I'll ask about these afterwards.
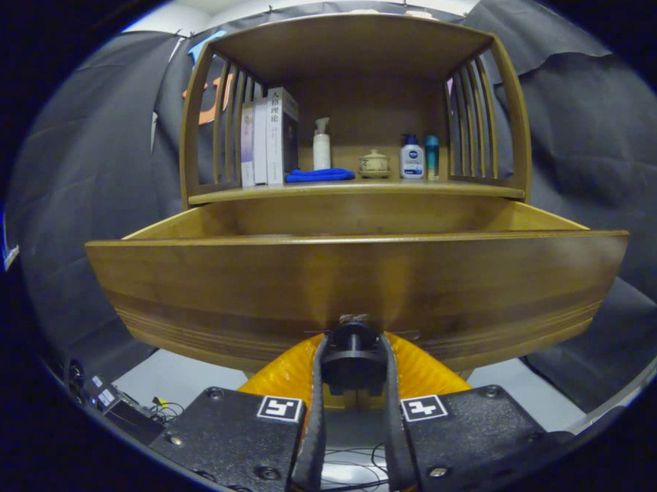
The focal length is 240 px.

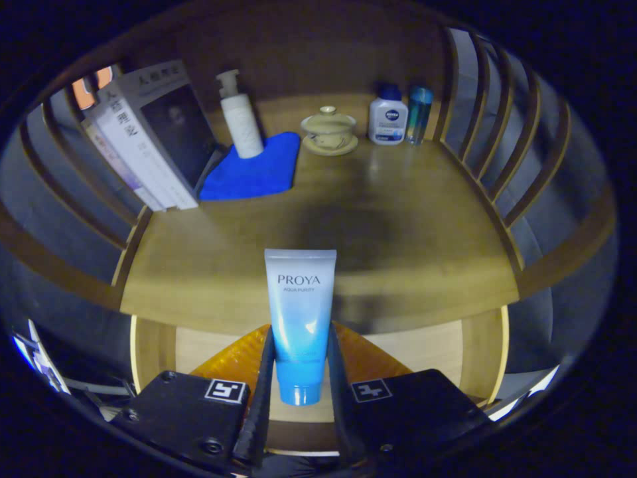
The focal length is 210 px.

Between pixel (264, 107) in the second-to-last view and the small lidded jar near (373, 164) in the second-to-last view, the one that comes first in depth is pixel (264, 107) in the second-to-last view.
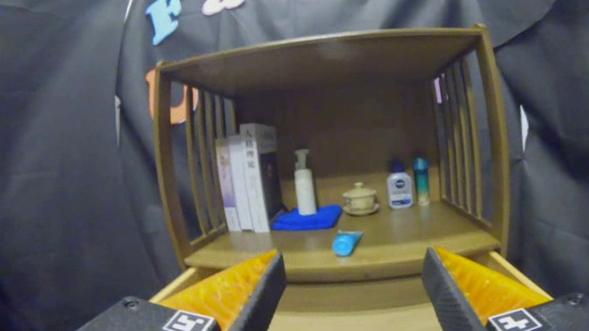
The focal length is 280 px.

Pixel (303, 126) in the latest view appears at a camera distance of seventy-one centimetres.
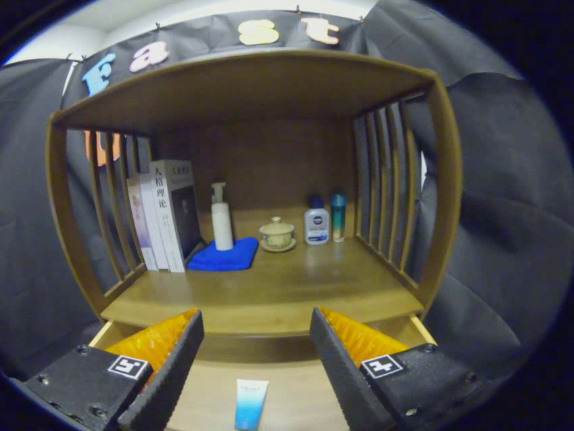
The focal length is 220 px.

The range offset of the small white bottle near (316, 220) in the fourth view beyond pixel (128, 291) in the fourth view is twenty-two centimetres.
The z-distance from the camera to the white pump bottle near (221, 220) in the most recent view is forty-nine centimetres.
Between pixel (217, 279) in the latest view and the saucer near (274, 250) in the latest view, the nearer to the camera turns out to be pixel (217, 279) in the latest view.
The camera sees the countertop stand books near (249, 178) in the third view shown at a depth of sixty centimetres.
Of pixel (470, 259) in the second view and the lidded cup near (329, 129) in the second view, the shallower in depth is pixel (470, 259) in the second view.
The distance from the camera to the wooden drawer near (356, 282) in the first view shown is thirteen centimetres.
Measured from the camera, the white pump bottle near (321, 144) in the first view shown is fifty-four centimetres away.
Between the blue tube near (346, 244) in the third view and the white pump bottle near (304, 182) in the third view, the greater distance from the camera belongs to the white pump bottle.
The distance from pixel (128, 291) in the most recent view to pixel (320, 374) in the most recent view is thirty-eight centimetres.
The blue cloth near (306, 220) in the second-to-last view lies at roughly sixty centimetres from the camera.
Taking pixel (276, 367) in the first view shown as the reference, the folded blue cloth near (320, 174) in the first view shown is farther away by thirty-eight centimetres.
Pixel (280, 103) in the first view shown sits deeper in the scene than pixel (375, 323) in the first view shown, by twenty-eight centimetres.
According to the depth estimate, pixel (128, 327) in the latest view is twenty-four centimetres from the camera.
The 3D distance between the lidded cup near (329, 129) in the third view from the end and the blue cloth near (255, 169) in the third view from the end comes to twelve centimetres.
